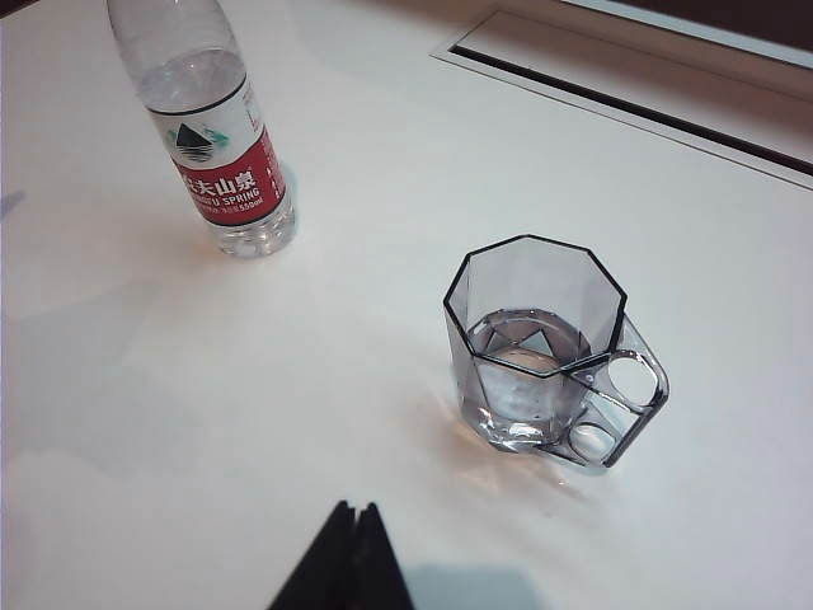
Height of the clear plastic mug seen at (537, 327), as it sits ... 10.1 cm
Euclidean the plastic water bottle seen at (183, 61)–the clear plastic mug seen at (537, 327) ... 24.0 cm
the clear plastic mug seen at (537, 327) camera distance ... 33.2 cm
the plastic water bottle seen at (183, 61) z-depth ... 30.5 cm
